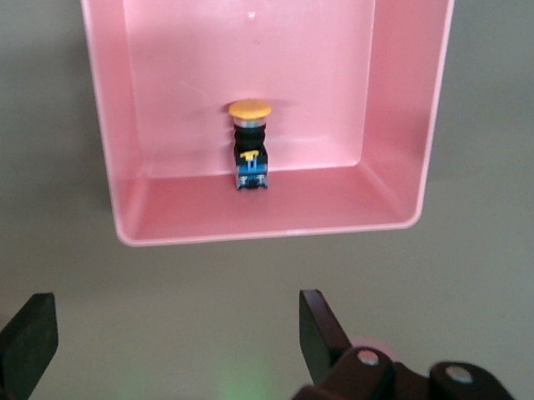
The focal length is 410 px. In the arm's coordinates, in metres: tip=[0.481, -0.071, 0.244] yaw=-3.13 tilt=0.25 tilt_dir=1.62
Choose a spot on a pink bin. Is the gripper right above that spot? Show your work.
Pink bin: pixel (303, 1)
Where the gripper would land: (188, 116)
Offset right in the image ≈ 0.101 m
Offset up in the image ≈ 0.104 m
Image right, in the arm's axes = (cos(yaw), sin(yaw)) = (cos(-3.13), sin(-3.13)) = (-1.000, -0.012)
Image up, in the arm's axes = (-sin(yaw), cos(yaw)) = (0.012, -1.000)
Move = offset right × image right + offset up × image up = 0.101 × (-1.000, -0.012) + 0.104 × (0.012, -1.000) = (-0.100, -0.105) m
New position = tip + move = (0.481, -0.071) + (-0.100, -0.105) = (0.381, -0.176) m
Length of the move = √((-0.100)² + (-0.105)²) = 0.145 m
Lined up (within 0.02 m)? 0.145 ≥ 0.02, so no
